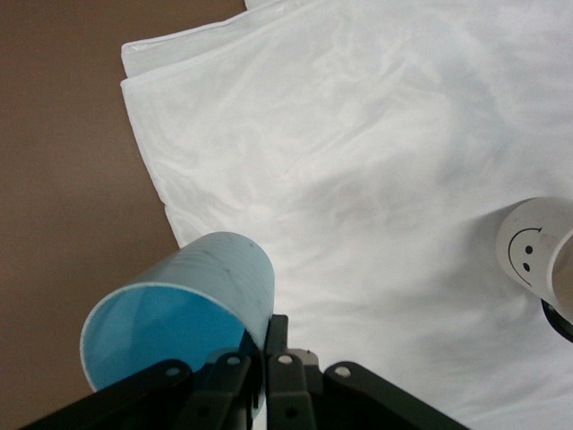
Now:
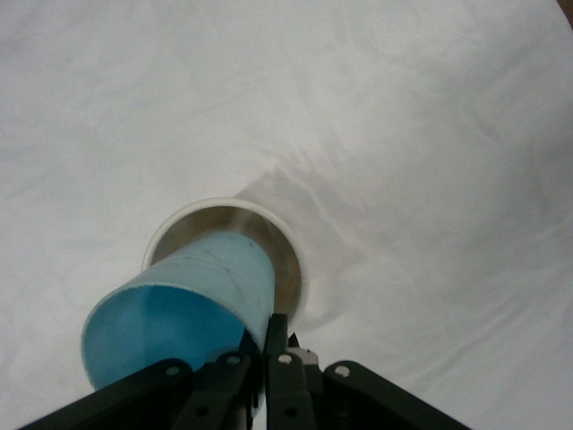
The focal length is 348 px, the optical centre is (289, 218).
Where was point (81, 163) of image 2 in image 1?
[456, 122]
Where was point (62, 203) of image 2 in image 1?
[425, 149]
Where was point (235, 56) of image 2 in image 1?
out of view
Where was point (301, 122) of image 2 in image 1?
out of view
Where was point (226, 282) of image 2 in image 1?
moved
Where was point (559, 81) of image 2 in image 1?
out of view
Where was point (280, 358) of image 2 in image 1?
on the gripper
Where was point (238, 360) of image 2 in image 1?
on the gripper
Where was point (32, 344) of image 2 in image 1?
[347, 248]
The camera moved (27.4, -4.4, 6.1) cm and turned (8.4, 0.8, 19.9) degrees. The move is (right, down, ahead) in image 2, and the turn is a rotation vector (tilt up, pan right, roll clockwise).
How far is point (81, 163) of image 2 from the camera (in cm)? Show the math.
Match in image 1: (456, 122)
Lens distortion: small
Without the rotation = (456, 122) rotated by (-8.4, -0.8, -19.9) degrees = (412, 127)
Parallax in x = 412 - 81 = 331 px
Pixels from centre = 412 - 289 = 123 px
Depth = (focal length * move right - pixels from centre * move ahead) / parallax = (348 * 27.4 - 123 * 6.1) / 331 = (9535.2 - 750.3) / 331 = 8784.9 / 331 = 26.5 cm
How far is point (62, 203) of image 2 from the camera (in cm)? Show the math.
Match in image 1: (425, 149)
Lens distortion: small
Without the rotation = (425, 149) rotated by (-8.4, -0.8, -19.9) degrees = (394, 160)
Parallax in x = 394 - 62 = 332 px
Pixels from centre = 394 - 289 = 105 px
Depth = (focal length * move right - pixels from centre * move ahead) / parallax = (348 * 27.4 - 105 * 6.1) / 332 = (9535.2 - 640.5) / 332 = 8894.7 / 332 = 26.8 cm
